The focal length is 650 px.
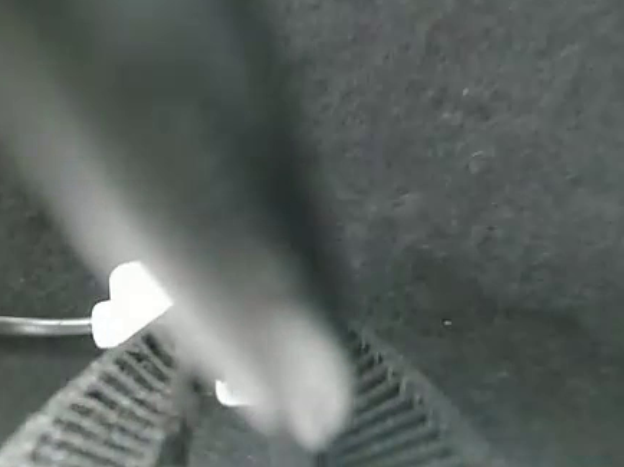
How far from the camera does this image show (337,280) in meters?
0.176

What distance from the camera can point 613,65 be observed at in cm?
17.7

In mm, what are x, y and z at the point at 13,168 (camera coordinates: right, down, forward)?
(-85, -18, 182)

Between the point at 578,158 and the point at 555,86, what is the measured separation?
2.0cm

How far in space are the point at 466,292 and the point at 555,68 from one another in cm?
6.5

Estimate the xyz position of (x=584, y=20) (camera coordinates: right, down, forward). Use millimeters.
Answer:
(74, -58, 179)

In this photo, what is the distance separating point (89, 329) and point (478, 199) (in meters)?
0.111

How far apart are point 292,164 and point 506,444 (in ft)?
0.296

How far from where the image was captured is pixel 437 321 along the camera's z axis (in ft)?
0.575

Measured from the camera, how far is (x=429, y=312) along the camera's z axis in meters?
0.175

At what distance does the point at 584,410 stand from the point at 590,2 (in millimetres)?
108

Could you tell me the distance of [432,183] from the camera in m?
0.177

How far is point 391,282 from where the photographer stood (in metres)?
0.176

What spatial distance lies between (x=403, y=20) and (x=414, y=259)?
0.066m

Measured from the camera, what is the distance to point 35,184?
18.1 centimetres

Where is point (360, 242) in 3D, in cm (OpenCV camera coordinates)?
(1.3, 0.2, 17.7)

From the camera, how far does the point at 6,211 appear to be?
0.597 feet

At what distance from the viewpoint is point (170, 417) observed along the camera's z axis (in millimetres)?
94
